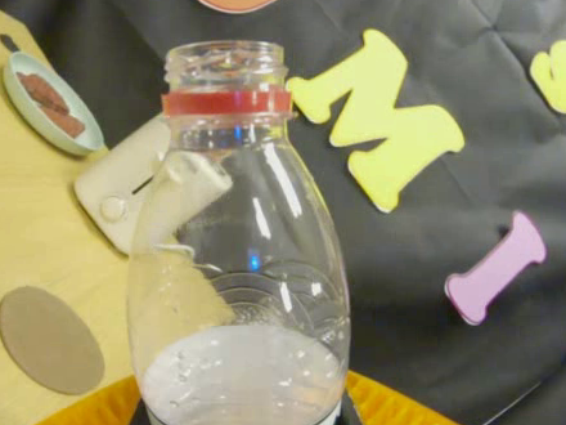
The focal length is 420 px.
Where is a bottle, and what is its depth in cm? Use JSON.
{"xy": [239, 312], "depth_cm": 9.3}
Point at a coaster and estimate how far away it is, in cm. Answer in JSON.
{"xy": [45, 335], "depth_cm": 28.4}
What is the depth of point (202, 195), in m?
0.095
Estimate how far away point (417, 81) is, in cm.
83.7
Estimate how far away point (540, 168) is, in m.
0.843
